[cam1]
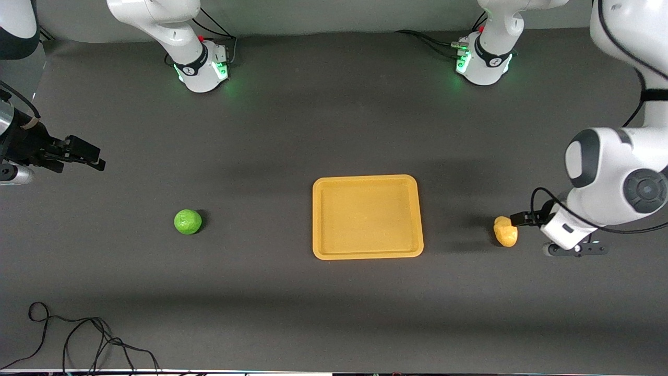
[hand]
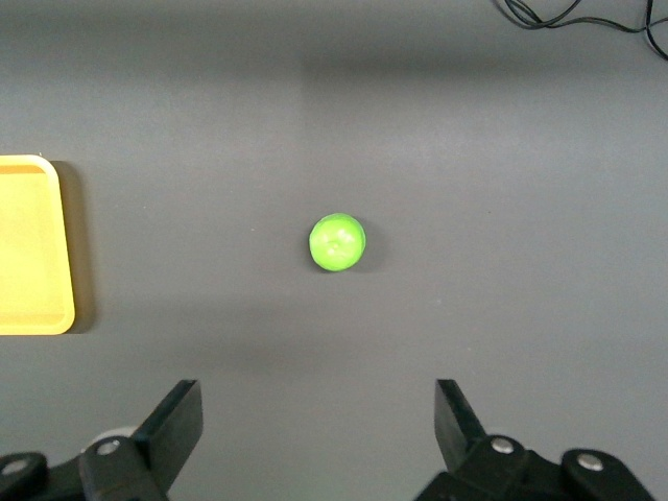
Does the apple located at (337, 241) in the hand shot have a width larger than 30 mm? yes
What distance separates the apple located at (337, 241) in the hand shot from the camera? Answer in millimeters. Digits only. 517
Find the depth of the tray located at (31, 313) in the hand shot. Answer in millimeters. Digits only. 629
